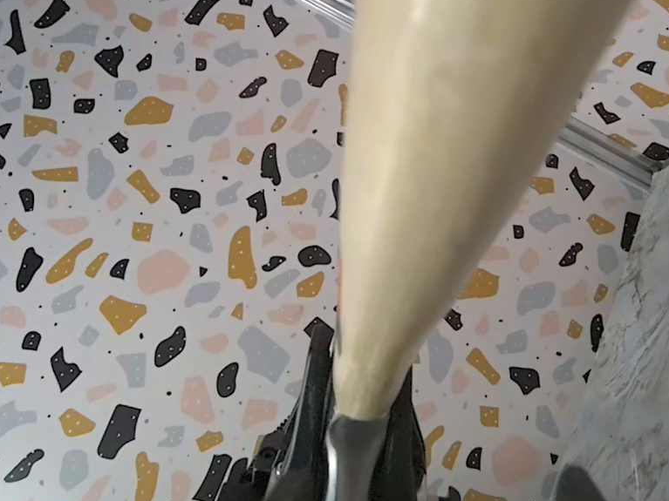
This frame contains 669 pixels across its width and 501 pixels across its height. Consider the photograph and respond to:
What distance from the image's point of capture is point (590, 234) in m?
0.801

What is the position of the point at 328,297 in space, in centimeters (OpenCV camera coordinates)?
(-0.1, 5.3, 80.5)

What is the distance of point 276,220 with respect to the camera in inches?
32.43

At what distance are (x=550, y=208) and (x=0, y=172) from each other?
0.743 m

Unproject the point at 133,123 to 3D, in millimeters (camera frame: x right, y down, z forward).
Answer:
(-269, -170, 851)

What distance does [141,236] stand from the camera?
0.827 meters

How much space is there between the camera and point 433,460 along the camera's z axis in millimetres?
767

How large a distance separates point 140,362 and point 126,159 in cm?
25.0

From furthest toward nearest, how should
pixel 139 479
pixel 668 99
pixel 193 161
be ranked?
1. pixel 193 161
2. pixel 139 479
3. pixel 668 99

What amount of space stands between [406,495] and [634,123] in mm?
680

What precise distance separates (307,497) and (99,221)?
790 mm

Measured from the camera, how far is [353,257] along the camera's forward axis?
0.072 metres

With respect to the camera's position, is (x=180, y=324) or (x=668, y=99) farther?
(x=180, y=324)

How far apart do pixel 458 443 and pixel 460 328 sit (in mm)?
133

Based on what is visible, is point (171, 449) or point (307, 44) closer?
point (171, 449)

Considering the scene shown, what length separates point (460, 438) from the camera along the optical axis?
0.769 metres

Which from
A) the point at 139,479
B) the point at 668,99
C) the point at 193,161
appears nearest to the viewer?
the point at 668,99

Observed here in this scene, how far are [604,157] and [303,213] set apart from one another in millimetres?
437

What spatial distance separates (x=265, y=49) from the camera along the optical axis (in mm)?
855

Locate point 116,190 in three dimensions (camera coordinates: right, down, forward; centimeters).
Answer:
(-28.1, -8.2, 83.8)

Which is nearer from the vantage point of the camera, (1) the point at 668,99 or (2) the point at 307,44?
(1) the point at 668,99

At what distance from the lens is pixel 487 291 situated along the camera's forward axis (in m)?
0.797

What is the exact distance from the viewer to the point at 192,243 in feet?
2.701
